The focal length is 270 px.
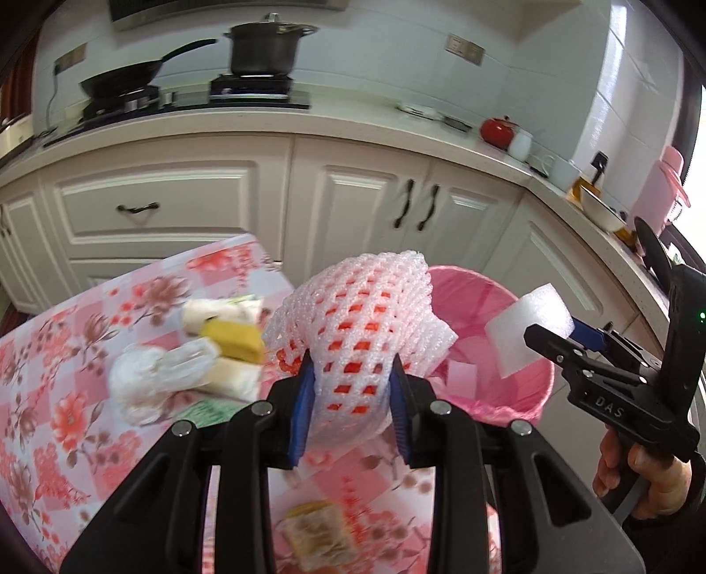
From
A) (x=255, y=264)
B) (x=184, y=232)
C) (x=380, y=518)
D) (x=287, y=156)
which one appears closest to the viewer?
(x=380, y=518)

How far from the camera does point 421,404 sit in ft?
0.262

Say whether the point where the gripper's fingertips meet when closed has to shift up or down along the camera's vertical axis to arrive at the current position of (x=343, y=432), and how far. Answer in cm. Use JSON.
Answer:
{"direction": "down", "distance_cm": 2.5}

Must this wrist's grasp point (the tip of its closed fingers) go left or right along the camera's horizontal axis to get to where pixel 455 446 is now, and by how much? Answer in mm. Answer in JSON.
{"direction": "right", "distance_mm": 27}

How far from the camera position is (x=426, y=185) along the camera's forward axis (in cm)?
57.1

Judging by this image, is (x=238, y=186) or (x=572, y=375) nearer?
(x=572, y=375)

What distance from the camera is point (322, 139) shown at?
18.24 inches

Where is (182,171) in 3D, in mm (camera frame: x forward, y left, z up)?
(451, 353, 250)

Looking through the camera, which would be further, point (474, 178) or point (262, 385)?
point (474, 178)

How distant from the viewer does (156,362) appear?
18.2cm

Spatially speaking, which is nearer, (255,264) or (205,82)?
(255,264)

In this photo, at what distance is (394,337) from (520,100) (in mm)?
1223

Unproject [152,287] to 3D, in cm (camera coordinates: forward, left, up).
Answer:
(32.1, 29.1, 0.4)

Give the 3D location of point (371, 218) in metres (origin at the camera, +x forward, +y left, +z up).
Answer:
(0.619, -0.047, 0.167)

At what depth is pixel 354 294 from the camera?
10.9cm

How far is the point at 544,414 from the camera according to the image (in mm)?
498

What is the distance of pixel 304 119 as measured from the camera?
0.409m

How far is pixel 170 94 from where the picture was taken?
0.382m

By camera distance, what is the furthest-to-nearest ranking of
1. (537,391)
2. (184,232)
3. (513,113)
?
(513,113), (184,232), (537,391)

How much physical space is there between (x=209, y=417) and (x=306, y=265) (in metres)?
0.528

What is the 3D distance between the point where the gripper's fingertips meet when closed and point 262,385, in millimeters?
180

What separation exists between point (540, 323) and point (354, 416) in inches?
6.53

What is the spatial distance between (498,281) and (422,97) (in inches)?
30.87

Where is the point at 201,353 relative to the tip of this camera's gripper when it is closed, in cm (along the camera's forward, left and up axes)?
(6.2, 12.1, -1.6)

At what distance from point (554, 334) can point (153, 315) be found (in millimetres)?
428

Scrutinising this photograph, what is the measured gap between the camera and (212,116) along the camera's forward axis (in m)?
0.365

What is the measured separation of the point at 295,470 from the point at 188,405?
12.8 cm
